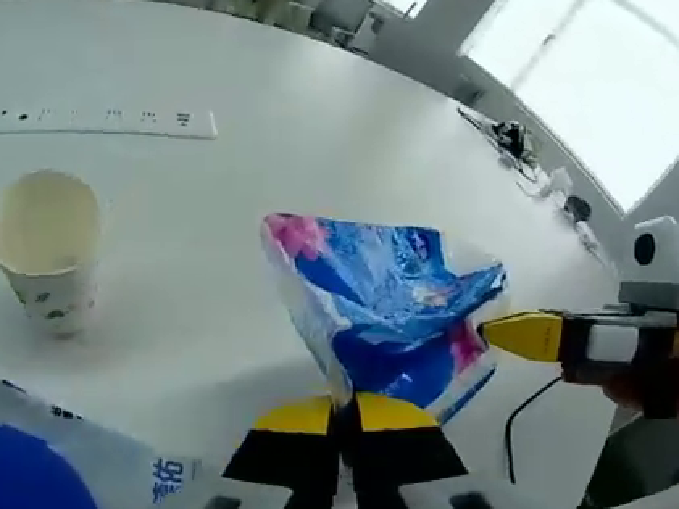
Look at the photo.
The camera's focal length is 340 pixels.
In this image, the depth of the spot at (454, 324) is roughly 15.1cm.
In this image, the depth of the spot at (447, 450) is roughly 7.2cm.
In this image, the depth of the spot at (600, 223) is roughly 161.5cm.
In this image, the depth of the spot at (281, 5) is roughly 257.8cm.
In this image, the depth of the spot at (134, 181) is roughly 25.8cm.
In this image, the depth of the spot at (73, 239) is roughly 12.4cm.
